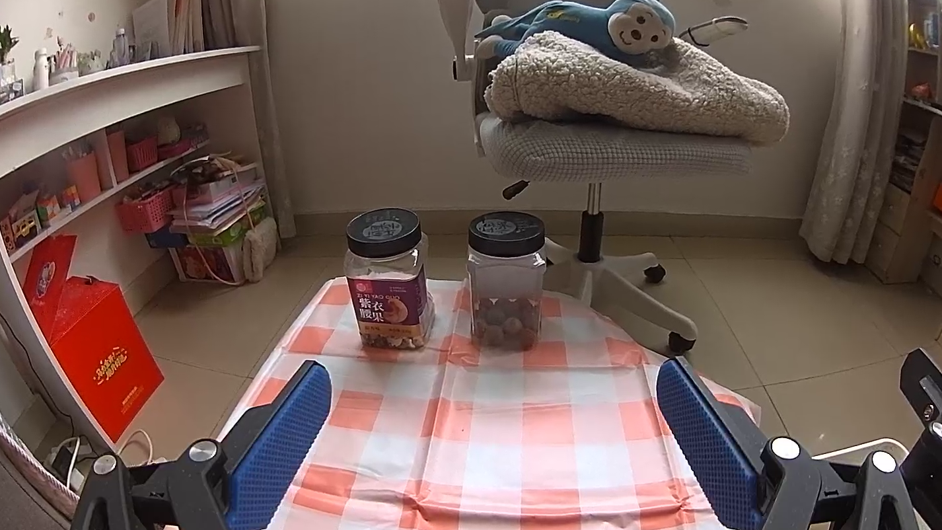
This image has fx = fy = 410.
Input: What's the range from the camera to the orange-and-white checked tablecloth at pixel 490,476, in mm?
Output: 361 mm
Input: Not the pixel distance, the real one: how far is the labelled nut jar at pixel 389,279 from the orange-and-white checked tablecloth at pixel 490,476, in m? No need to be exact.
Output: 0.25 m
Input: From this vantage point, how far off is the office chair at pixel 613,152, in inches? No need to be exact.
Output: 21 in
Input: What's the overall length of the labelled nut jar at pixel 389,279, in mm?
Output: 188 mm
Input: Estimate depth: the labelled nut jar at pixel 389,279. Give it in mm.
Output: 477 mm
